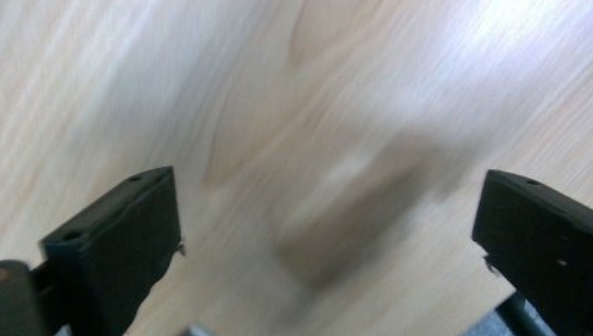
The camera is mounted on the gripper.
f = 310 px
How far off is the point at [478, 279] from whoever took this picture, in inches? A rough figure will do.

5 in

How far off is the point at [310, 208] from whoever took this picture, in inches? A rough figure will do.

5 in

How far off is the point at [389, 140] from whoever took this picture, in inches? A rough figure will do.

5 in

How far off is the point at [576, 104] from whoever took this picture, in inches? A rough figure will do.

4 in

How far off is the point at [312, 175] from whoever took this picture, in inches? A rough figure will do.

5 in

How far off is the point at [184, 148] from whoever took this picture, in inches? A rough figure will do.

5 in

